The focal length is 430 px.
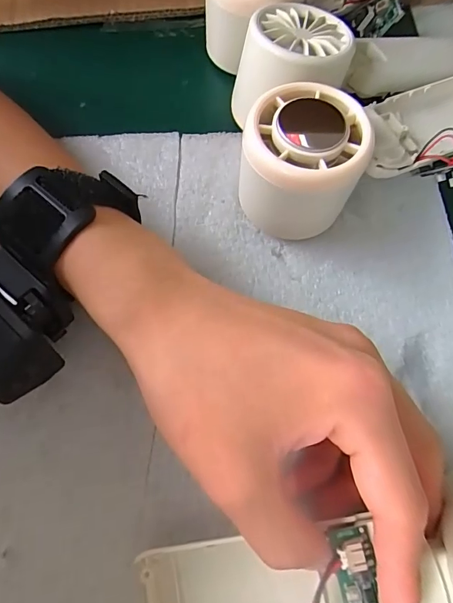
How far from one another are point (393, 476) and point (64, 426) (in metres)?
0.136

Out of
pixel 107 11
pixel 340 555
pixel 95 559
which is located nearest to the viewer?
pixel 340 555

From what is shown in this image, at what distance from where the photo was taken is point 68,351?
0.681ft

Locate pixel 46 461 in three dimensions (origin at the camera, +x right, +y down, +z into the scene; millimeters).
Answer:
(-78, 68, 195)

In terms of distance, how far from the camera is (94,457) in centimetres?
19.6

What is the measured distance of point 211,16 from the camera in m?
0.234

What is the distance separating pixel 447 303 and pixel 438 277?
0.013m

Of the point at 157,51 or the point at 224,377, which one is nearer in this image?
the point at 224,377

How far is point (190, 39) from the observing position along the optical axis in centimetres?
26.9

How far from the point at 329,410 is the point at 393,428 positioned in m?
0.020

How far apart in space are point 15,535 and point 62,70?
259 mm

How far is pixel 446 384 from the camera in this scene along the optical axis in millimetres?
208

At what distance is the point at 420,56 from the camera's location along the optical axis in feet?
0.780

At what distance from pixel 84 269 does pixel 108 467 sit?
0.301ft

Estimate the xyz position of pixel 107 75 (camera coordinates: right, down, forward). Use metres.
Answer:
(-0.077, -0.147, 0.262)

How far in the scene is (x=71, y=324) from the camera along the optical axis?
0.208 m

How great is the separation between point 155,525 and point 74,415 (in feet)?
0.188

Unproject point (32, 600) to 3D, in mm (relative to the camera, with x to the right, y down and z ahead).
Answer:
(-76, 115, 183)

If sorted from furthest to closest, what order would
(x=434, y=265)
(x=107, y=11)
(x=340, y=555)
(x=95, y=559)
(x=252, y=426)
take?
(x=107, y=11)
(x=434, y=265)
(x=95, y=559)
(x=340, y=555)
(x=252, y=426)

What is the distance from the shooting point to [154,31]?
0.885ft

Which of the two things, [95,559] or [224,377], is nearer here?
[224,377]

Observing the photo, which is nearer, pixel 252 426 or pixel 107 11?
pixel 252 426

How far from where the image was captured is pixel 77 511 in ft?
0.630
